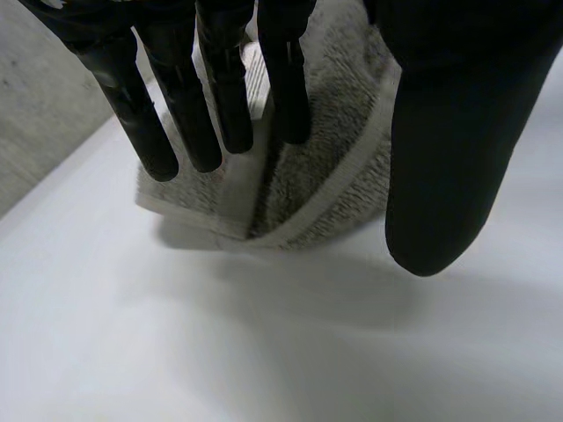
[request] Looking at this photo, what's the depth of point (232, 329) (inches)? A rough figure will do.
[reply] 8 inches
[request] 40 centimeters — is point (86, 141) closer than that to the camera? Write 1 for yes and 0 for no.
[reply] 0
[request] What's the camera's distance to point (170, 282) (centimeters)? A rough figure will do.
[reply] 25 centimeters
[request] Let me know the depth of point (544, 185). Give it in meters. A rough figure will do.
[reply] 0.19 meters
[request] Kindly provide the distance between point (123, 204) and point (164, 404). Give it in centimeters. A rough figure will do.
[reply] 25 centimeters
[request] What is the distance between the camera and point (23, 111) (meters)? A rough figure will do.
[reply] 0.61 meters
